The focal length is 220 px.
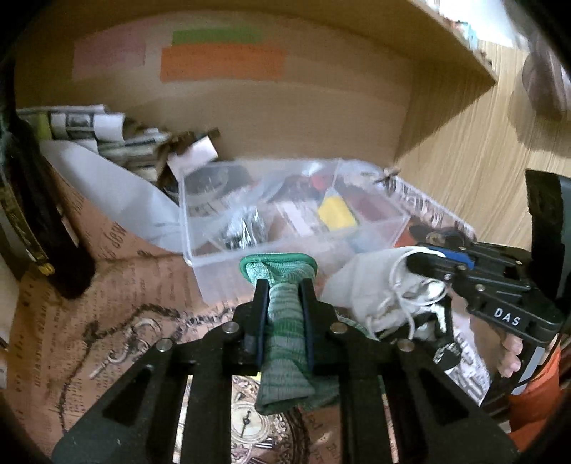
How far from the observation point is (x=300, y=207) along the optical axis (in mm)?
355

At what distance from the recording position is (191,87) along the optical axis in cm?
27.3

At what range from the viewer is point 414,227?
36.8 cm

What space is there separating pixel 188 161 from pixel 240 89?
0.151 m

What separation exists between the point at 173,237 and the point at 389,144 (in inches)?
19.76

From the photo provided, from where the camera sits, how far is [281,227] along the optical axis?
311mm

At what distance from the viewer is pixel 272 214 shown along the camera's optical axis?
33.0cm

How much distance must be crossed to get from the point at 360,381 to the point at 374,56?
0.499 metres

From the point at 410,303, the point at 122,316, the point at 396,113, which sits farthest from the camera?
the point at 396,113

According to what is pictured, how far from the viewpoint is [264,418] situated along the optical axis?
12.0cm

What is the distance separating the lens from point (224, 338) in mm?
76

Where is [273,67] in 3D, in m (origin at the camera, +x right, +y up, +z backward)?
(-0.020, 0.273, -0.293)

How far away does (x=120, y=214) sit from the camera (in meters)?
0.202

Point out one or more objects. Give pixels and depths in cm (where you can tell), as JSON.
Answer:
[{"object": "green knit glove", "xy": [284, 321], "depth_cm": 9.2}, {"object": "wooden back wall", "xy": [321, 107], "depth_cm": 36.7}, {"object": "clear plastic box", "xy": [221, 257]}, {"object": "white pouch", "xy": [368, 278], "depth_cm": 16.4}]

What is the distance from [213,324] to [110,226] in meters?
0.148

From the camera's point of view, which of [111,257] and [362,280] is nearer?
[362,280]

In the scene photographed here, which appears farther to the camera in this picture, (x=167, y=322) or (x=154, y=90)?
(x=154, y=90)

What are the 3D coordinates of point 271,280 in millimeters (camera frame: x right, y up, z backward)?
(-9, -32, -141)
